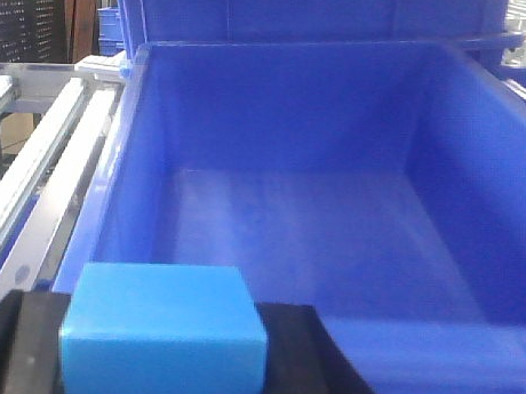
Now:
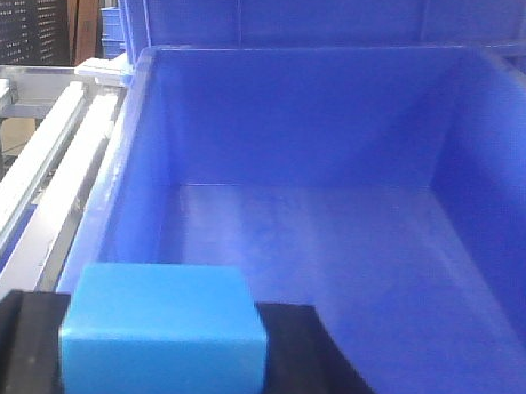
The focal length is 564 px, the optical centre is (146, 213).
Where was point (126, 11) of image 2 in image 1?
[124, 9]
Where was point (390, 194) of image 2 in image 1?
[368, 178]
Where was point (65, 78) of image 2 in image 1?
[66, 74]
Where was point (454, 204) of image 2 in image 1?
[425, 186]
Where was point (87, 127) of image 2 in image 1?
[87, 119]
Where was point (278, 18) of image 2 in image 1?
[264, 16]
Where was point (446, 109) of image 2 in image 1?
[418, 98]
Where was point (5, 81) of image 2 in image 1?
[8, 78]
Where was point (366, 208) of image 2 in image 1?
[345, 190]
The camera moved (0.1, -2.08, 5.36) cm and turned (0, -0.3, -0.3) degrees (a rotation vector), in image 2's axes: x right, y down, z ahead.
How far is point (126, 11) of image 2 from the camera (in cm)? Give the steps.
Same point in image 1: (124, 9)
Lens distortion: small
With the camera's turn undone = (124, 9) rotated by (0, 0.3, 0.3) degrees = (128, 9)
Parallax in x = 128 − 126 = 2 px, too small to triangulate
Depth ≈ 61.9 cm
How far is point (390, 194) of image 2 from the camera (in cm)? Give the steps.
Same point in image 1: (368, 178)
Lens distortion: small
With the camera's turn undone = (368, 178) rotated by (0, 0.3, 0.3) degrees = (372, 179)
Parallax in x = 372 − 390 = -18 px
Pixels from centre = 372 − 146 = 226 px
Depth = (focal length × move right − pixels from centre × move ahead) ÷ parallax = (564 × 0.1 − 226 × 5.36) ÷ (-18) = (56.4 − 1211.36) ÷ (-18) = -1154.96 ÷ (-18) = 64.2 cm
